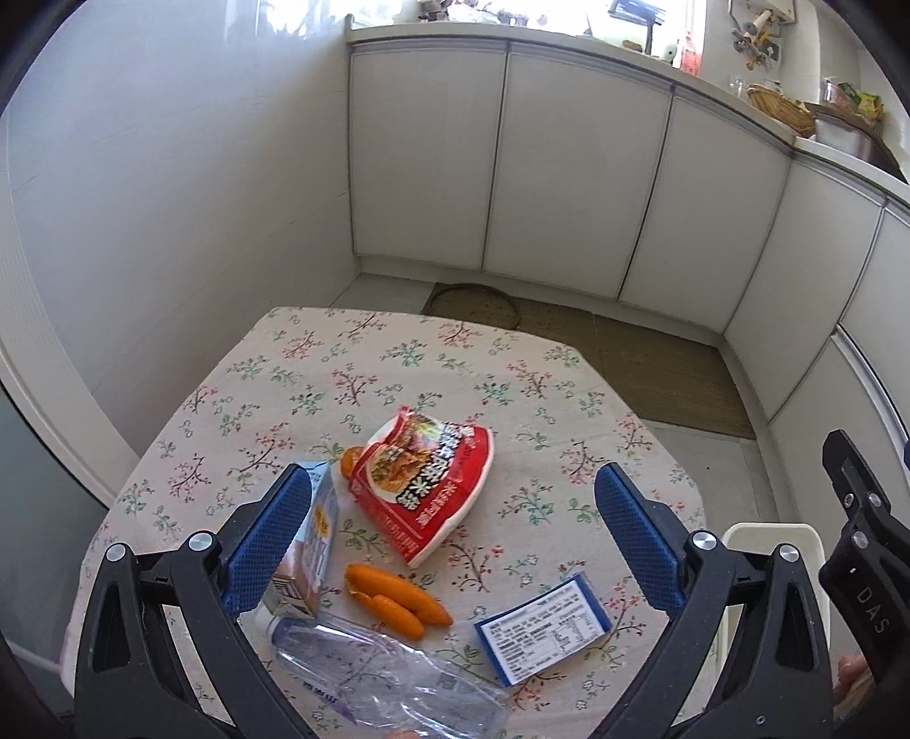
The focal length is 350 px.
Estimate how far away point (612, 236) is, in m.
0.805
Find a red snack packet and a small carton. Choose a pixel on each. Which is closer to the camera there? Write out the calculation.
Red snack packet: pixel (418, 476), depth ≈ 25.1 cm
Small carton: pixel (292, 593), depth ≈ 16.0 cm
Depths: 16.0 < 25.1
Closer: small carton
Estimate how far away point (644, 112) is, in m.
0.563
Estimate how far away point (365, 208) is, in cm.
90.5
